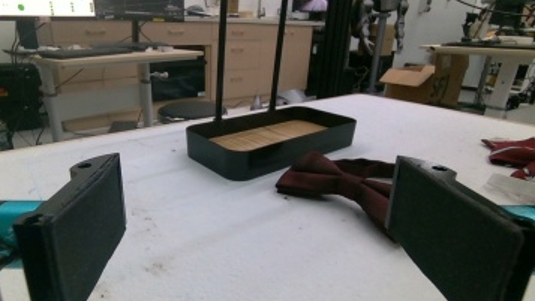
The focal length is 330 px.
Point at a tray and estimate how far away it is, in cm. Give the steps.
Position in the image: (255, 132)
Opposite edges: (190, 157), (354, 128)
Apparent span = sqrt((354 - 190)^2 + (157 - 128)^2) = 167 px
Real span: about 19.7 cm
Distance = focal length * real span / apparent span = 330 * 19.7 / 167 = 38.9 cm
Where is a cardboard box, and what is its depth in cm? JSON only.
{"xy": [427, 84], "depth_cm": 205.4}
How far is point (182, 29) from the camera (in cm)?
269.0
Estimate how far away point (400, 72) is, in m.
2.150
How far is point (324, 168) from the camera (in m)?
0.277
